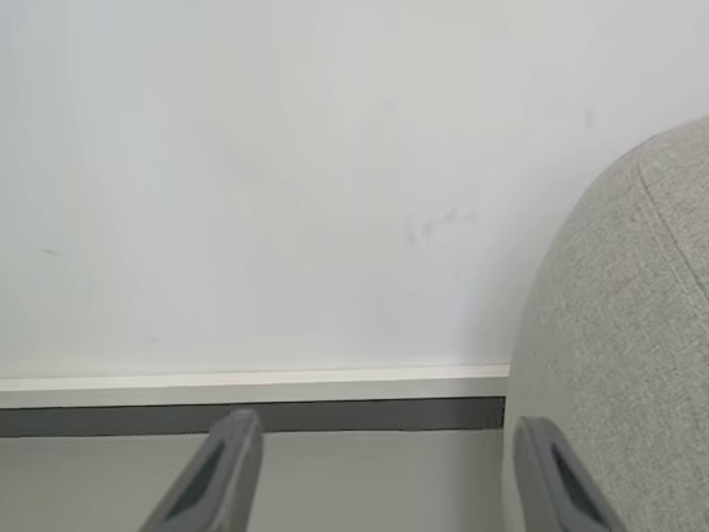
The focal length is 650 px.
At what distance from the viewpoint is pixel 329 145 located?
449mm

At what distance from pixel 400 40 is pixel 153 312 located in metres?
0.285

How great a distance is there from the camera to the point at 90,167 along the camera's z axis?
470mm

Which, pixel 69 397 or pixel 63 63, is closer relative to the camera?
pixel 63 63

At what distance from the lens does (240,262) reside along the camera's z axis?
503 mm

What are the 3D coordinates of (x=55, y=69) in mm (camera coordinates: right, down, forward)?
(-187, -120, 437)

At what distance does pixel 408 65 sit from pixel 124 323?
306 mm

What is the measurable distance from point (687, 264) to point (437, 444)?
392mm

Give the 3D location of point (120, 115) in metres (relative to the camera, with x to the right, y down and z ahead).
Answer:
(-0.153, -0.096, 0.450)

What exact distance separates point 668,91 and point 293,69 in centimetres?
23.4

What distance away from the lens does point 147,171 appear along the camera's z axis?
46.9 centimetres

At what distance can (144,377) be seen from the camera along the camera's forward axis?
0.568 m

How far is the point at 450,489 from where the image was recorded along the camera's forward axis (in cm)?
51.5

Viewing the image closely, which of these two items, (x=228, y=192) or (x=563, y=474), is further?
(x=228, y=192)

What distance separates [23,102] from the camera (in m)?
0.450

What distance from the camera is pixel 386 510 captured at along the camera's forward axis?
50.1 centimetres

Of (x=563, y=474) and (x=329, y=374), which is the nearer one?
(x=563, y=474)

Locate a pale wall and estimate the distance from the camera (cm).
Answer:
(83, 132), 45.8 cm
